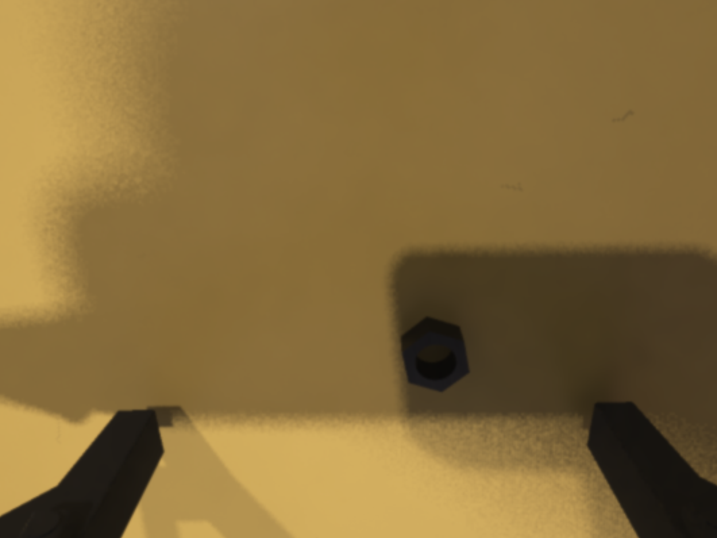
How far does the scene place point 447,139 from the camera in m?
0.093

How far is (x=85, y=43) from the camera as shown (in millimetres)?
89

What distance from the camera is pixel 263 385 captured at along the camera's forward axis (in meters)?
0.116

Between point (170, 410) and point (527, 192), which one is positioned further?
point (170, 410)

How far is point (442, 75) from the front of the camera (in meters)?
0.089

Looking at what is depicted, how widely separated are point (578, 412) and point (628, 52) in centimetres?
7.6

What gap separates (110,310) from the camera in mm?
110

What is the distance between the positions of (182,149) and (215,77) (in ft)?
0.049

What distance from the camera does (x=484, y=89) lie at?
0.295 ft

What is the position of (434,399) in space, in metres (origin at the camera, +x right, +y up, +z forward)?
(0.017, -0.030, 0.115)

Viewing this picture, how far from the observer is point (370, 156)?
95 millimetres

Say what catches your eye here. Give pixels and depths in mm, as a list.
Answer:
- nut [439, 369]: 108 mm

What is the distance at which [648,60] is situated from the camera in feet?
0.285

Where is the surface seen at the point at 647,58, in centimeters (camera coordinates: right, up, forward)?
(5.0, 3.6, 8.7)

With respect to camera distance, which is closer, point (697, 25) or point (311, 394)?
point (697, 25)

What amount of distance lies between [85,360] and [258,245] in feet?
0.164
